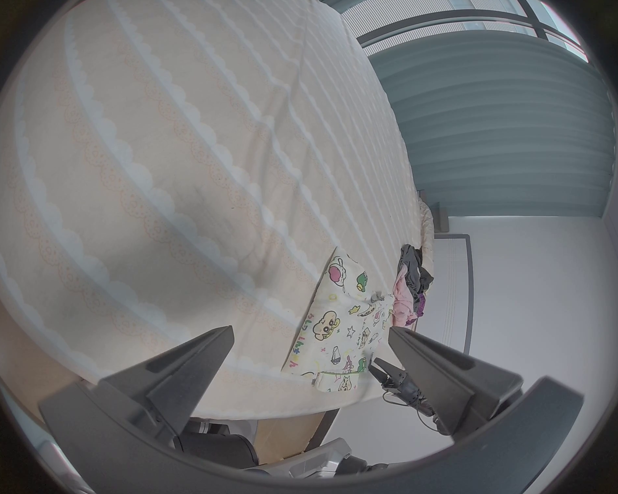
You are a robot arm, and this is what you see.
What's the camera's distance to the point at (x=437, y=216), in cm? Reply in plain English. The point at (x=437, y=216) has a depth from the camera of 150.0 centimetres.
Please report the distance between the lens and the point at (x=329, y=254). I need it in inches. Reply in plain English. The point at (x=329, y=254) has a depth from the camera of 11.2 inches.
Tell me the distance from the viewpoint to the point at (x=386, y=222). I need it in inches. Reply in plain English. The z-distance from the camera to the point at (x=386, y=222) is 20.7 inches.
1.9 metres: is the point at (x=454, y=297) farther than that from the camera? No
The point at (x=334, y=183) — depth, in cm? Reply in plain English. The point at (x=334, y=183) appears at a camera distance of 29.6 centimetres.
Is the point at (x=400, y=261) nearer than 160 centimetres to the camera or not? Yes
